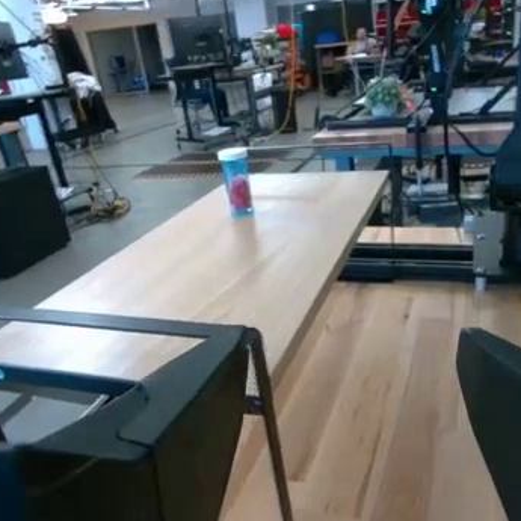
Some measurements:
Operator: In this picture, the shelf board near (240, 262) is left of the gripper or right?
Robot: left
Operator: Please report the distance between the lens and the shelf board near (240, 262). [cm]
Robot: 36.4
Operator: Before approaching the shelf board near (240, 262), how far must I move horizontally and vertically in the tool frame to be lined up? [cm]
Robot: left: 6.9 / down: 6.7
